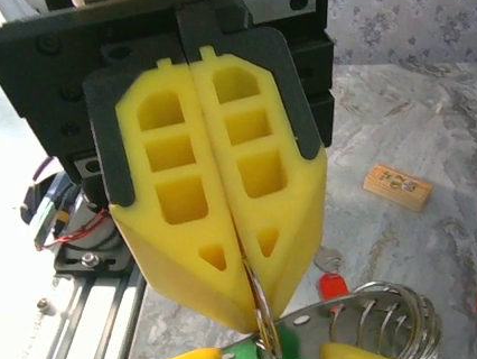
The answer for where the small wooden block near (396, 185) is vertically in the image relative to the red key is up.
For horizontal centring in the image, the red key has to move to the left.
